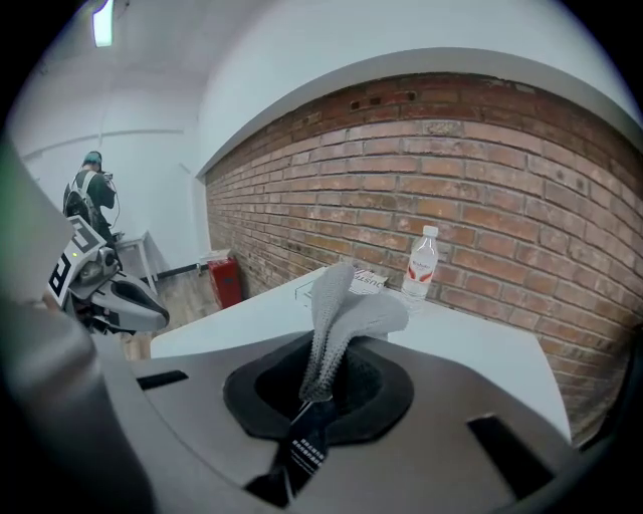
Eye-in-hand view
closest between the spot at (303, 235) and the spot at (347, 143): the spot at (347, 143)
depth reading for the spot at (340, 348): 0.07 m
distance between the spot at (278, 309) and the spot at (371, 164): 0.51 m
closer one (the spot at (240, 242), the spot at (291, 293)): the spot at (291, 293)
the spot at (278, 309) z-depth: 0.36 m
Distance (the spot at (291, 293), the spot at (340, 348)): 0.38 m
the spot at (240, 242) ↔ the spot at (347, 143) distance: 1.12 m
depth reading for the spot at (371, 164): 0.43 m
